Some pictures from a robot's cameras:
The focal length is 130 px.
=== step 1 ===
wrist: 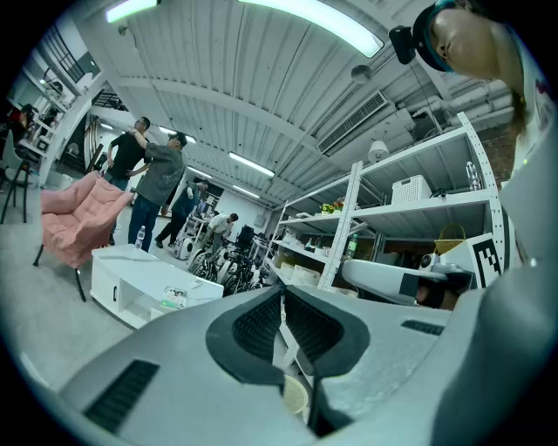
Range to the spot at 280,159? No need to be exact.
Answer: 10 feet
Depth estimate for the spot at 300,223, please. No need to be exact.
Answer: 7 feet
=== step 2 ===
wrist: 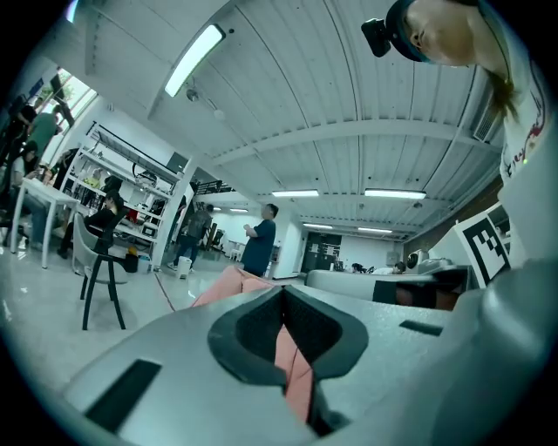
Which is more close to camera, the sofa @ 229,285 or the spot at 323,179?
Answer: the sofa @ 229,285
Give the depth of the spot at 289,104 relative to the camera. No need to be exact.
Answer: 5 feet
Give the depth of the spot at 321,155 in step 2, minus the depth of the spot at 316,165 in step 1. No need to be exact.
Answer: -2 feet
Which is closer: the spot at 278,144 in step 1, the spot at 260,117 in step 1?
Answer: the spot at 260,117 in step 1
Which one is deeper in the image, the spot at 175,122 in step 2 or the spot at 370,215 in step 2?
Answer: the spot at 370,215 in step 2
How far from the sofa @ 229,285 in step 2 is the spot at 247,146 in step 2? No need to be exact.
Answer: 9 feet
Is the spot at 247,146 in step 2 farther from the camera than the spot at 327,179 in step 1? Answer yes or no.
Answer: no
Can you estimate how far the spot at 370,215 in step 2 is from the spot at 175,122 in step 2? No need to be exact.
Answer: 20 feet
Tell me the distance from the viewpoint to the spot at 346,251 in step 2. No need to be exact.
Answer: 16 feet
